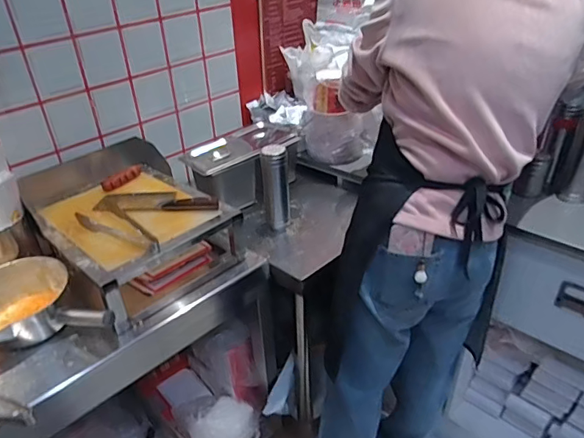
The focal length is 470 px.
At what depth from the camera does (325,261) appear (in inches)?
40.94

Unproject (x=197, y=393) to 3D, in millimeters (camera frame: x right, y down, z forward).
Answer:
(-282, 522, 1337)

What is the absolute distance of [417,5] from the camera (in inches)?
32.99

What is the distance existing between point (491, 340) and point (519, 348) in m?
0.07

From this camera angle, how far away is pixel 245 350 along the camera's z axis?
1196 millimetres

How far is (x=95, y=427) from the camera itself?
1.00 metres

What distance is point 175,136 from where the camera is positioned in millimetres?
1324

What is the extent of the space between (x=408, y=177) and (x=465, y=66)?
0.20 meters

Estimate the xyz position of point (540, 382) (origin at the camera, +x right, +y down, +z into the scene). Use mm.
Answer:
(676, 453, 1298)

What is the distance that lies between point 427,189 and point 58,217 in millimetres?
773

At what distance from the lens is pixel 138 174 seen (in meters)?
1.16

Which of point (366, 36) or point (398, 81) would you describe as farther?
point (366, 36)

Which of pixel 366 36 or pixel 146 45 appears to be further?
pixel 146 45

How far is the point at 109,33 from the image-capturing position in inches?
43.57

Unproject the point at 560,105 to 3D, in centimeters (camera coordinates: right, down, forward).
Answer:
(57.7, -24.0, 108.4)

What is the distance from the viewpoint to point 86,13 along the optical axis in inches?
41.84

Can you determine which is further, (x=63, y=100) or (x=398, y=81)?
(x=63, y=100)

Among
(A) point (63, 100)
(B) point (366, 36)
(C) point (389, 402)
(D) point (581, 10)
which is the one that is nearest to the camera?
(D) point (581, 10)

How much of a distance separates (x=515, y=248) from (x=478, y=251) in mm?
195

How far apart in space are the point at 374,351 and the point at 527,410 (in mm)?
649

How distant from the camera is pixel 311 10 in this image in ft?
5.03

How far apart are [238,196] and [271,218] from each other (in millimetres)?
129

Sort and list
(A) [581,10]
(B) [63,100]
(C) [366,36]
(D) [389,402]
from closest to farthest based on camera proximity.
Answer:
(A) [581,10] → (C) [366,36] → (B) [63,100] → (D) [389,402]
